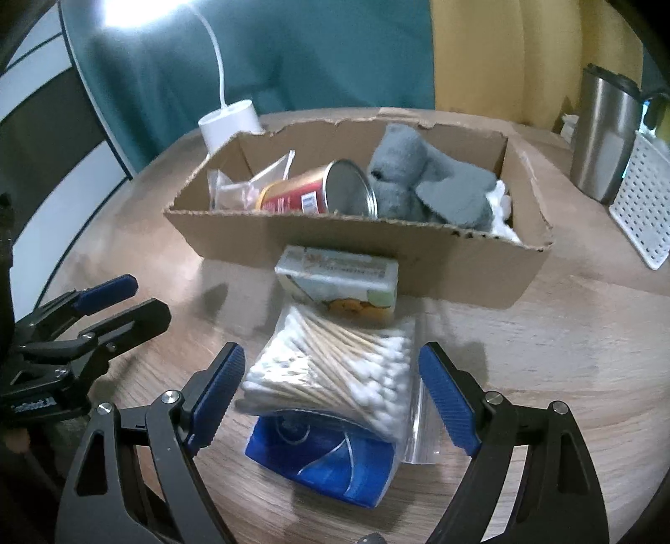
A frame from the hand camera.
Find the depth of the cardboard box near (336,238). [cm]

13.2 centimeters

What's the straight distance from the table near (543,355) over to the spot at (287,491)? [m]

0.173 meters

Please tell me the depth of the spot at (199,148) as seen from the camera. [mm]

418 millimeters

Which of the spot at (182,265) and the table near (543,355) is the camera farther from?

The spot at (182,265)

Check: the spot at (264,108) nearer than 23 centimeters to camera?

Nope

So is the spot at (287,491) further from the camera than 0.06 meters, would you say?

Yep

